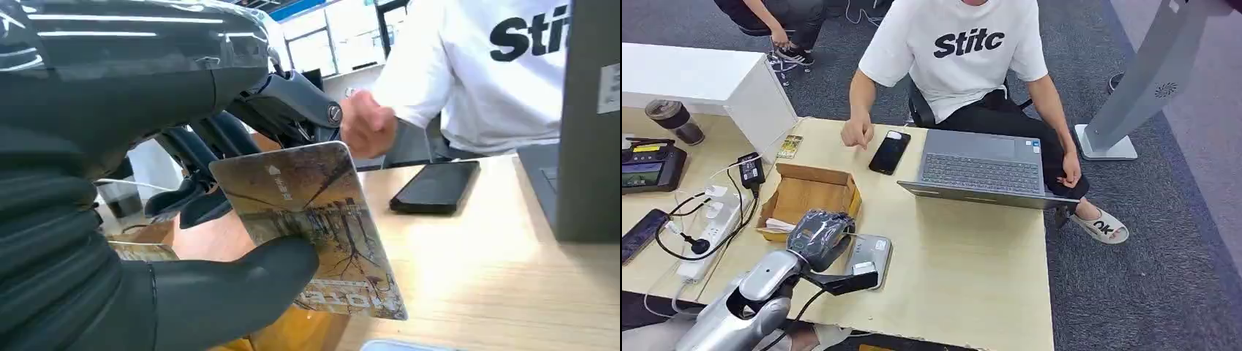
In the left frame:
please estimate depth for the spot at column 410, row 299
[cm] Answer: Estimated at 22.8 cm.
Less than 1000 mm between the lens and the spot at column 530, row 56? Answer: yes
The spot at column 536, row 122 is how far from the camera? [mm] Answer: That's 568 mm.
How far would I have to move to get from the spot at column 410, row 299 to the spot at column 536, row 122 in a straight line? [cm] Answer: Just about 51.5 cm.
